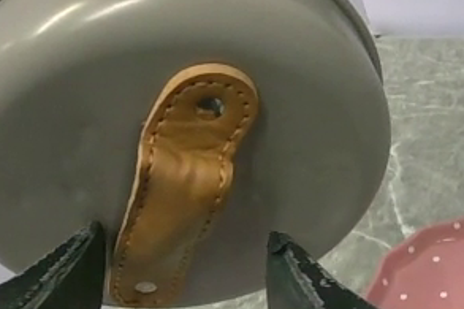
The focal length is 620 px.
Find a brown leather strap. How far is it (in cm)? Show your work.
Location: (205, 111)
Opposite edges: (136, 171), (222, 202)
Span in the image = √((222 − 136)² + (202 − 171)²) = 91 px
True span ≈ 1.9 cm
Distance from the camera = focal length × true span / span in the image = 620 × 1.9 / 91 = 12.9 cm
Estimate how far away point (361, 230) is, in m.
0.659
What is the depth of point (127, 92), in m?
0.121
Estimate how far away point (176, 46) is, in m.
0.115
